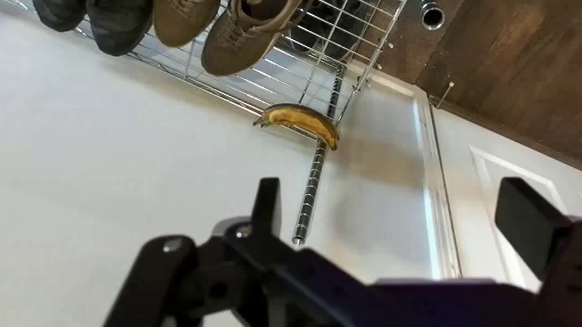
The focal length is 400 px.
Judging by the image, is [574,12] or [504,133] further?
[504,133]

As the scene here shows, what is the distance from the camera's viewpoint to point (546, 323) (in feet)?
0.237

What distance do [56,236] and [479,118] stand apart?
50.99 inches

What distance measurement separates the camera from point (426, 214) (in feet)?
2.842

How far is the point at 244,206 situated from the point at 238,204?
0.43 inches

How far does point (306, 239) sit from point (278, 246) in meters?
0.594

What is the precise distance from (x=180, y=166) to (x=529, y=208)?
0.640 m

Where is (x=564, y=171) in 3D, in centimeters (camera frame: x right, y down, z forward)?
(94.3, 2.7, 133.6)

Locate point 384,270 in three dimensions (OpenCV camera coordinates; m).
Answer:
(0.164, 0.189, 0.700)

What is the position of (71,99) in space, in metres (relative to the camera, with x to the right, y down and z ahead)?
(-0.389, -0.113, 0.739)

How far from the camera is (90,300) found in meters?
0.506

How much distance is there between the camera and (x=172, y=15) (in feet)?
2.360

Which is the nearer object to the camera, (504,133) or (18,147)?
(18,147)

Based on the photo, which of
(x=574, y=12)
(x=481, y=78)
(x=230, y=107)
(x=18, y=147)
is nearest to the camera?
(x=18, y=147)

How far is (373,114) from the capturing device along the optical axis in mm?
1140

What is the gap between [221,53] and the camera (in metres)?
0.740

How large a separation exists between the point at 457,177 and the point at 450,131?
0.780 ft

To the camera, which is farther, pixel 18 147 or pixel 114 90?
pixel 114 90

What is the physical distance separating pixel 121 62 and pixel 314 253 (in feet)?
2.911

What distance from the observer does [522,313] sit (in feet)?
0.281

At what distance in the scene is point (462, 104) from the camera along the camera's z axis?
4.492 ft

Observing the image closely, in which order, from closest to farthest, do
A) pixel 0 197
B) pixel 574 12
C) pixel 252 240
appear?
pixel 252 240 < pixel 0 197 < pixel 574 12

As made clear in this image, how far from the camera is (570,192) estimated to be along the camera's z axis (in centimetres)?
123.0
